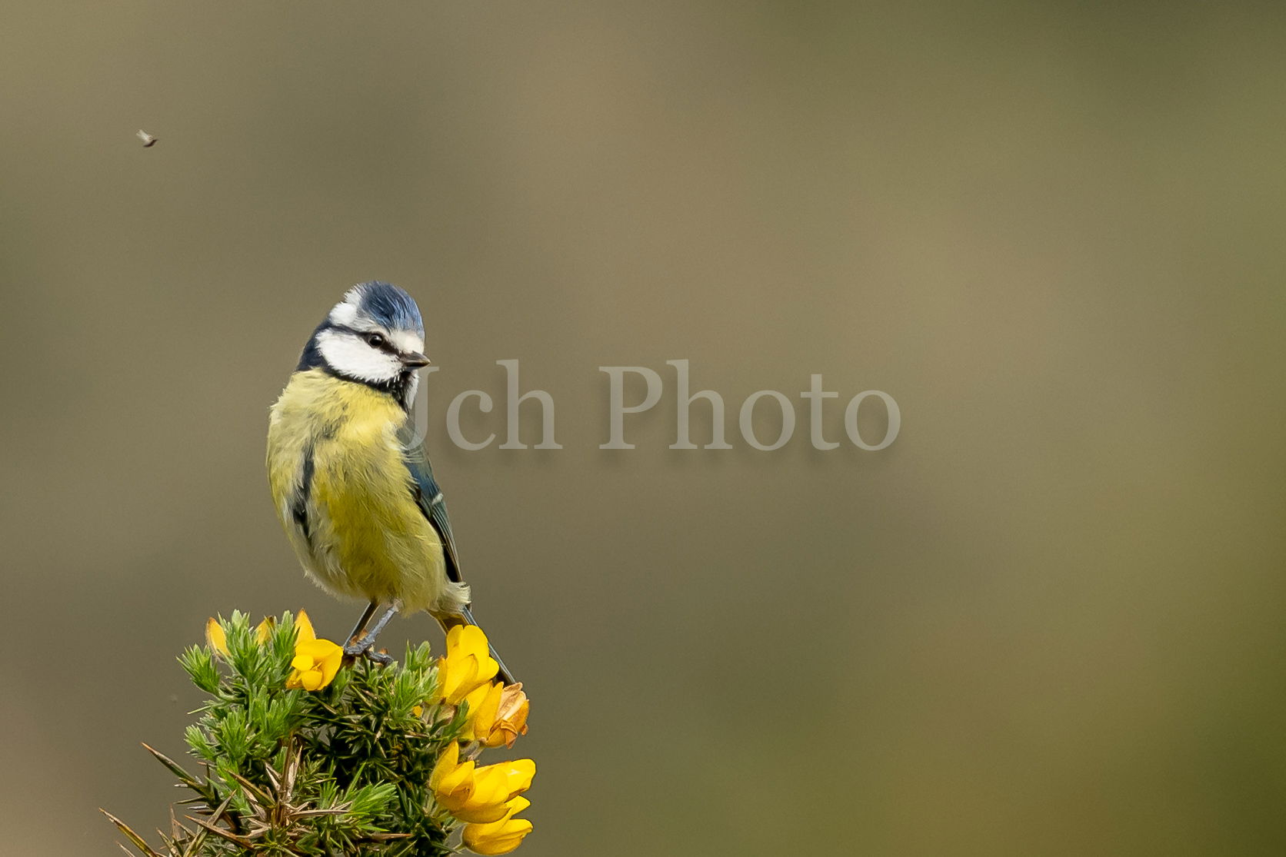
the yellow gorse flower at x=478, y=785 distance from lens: 43.5 centimetres
